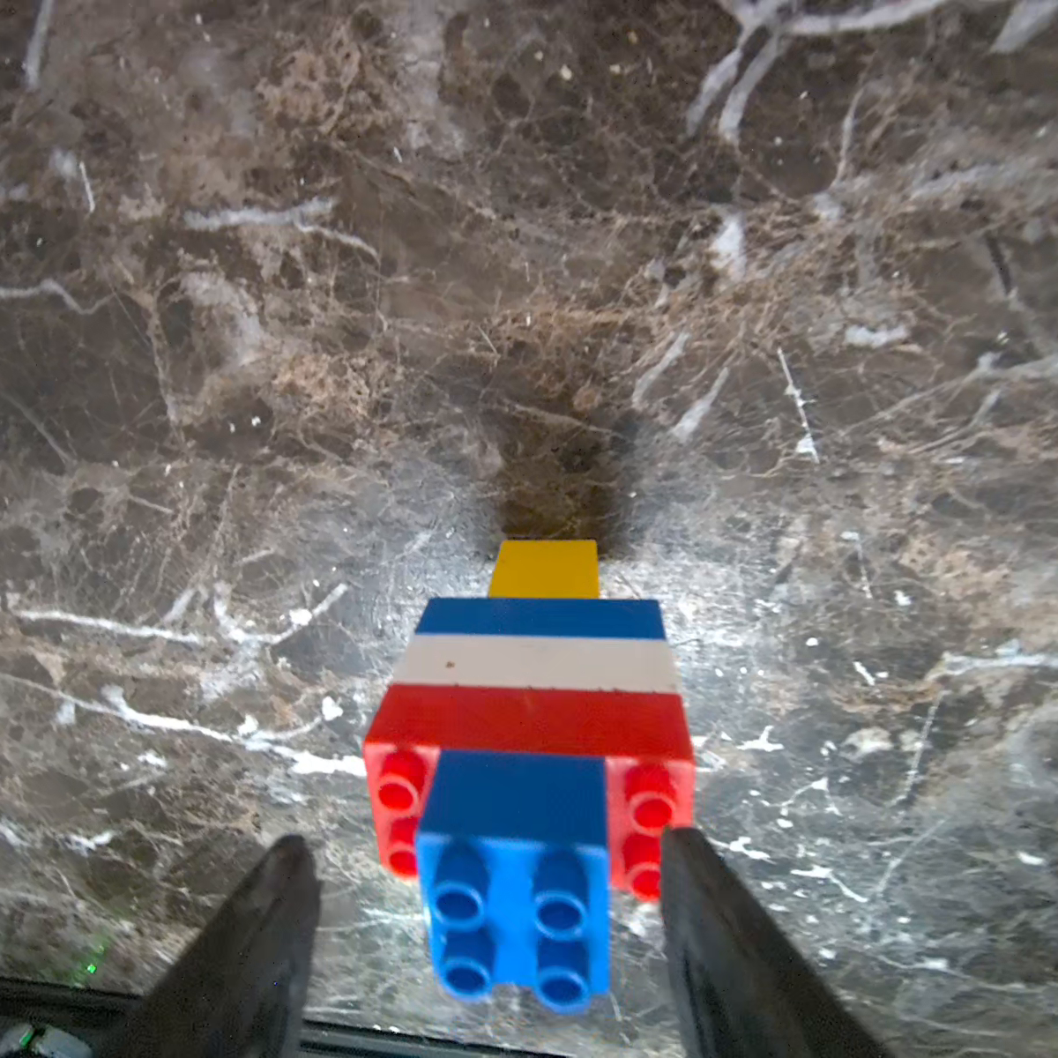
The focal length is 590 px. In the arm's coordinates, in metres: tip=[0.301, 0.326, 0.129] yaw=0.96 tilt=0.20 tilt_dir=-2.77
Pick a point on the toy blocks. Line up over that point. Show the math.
Toy blocks: pixel (538, 696)
Where the gripper would land: (493, 857)
Error right in the picture ≈ 0.004 m
Error up in the picture ≈ 0.005 m
Picture right, in the arm's axes = (cos(yaw), sin(yaw)) = (cos(0.96), sin(0.96)) = (0.574, 0.819)
Picture up, in the arm's axes = (-sin(yaw), cos(yaw)) = (-0.819, 0.574)
Move = error right × picture right + error up × picture up = 0.004 × (0.574, 0.819) + 0.005 × (-0.819, 0.574) = (-0.002, 0.006) m
Target = tip + move = (0.301, 0.326) + (-0.002, 0.006) = (0.299, 0.332) m
Distance to move = √((-0.002)² + 0.006²) = 0.006 m
Lined up to begin with (within 0.02 m)? 0.006 < 0.02, so yes
